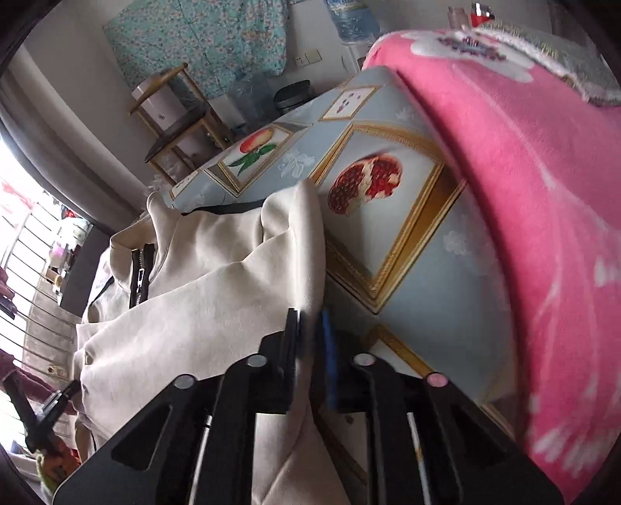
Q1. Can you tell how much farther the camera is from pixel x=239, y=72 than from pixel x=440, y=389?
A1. 113.9 cm

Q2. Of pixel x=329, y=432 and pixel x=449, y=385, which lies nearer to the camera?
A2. pixel x=449, y=385

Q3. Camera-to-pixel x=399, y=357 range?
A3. 10.3 cm

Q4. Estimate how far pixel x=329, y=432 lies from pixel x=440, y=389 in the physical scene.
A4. 7.1 cm

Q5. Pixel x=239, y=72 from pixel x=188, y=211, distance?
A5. 150.5 cm

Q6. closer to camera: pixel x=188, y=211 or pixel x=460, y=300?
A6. pixel x=460, y=300

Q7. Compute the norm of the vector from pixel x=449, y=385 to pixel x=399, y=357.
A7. 4.2 cm

